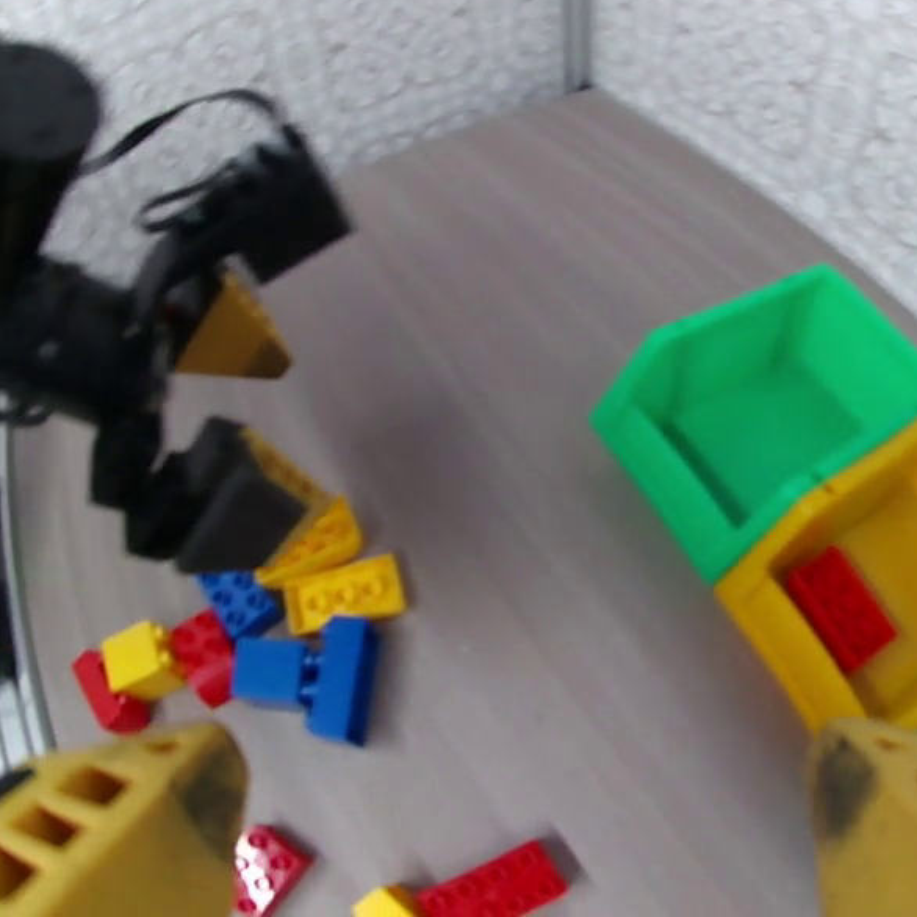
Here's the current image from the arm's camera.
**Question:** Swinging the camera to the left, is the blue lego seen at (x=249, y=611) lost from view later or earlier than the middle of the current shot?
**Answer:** later

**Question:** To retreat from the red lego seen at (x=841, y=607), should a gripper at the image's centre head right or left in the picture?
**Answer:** left

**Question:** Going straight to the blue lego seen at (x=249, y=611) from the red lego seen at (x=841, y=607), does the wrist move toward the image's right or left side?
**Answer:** left

